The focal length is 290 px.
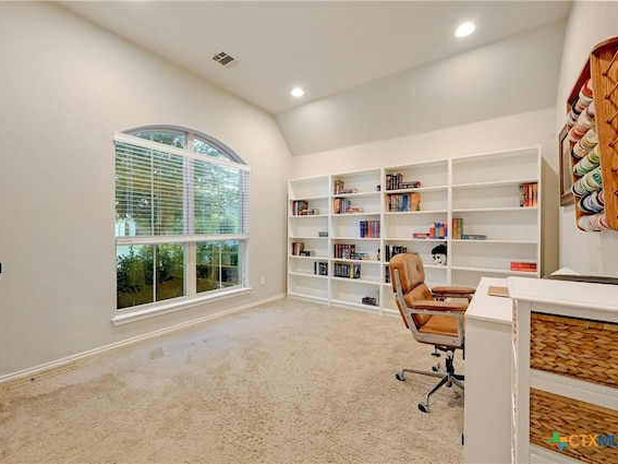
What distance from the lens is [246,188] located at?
415cm

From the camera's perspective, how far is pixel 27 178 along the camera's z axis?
216 centimetres

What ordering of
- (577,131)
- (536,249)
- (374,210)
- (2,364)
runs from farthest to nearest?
(374,210) → (536,249) → (2,364) → (577,131)

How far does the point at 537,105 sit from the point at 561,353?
11.1ft

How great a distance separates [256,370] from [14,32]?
3229 millimetres

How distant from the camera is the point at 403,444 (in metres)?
1.56

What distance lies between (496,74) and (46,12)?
4235mm

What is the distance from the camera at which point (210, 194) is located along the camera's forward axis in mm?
3743

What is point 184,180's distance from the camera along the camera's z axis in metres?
3.41

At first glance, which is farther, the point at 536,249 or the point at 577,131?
the point at 536,249

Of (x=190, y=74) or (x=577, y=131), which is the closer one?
(x=577, y=131)

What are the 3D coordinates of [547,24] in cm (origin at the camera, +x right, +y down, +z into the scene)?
(212, -185, 270)

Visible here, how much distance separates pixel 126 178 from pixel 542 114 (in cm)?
445

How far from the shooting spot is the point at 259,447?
4.94ft

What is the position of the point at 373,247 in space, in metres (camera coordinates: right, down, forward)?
(0.93, 0.22, 4.32)

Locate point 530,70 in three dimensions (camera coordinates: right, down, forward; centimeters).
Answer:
(221, -162, 303)

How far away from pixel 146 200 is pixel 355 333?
2.70 metres

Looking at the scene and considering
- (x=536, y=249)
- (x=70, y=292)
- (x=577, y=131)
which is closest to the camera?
(x=577, y=131)

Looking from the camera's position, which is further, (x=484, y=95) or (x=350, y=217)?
(x=350, y=217)

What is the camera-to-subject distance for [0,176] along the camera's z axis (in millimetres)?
2024

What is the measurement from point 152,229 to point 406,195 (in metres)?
3.14

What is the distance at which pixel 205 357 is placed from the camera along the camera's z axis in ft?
8.26

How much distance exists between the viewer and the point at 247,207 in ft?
13.7
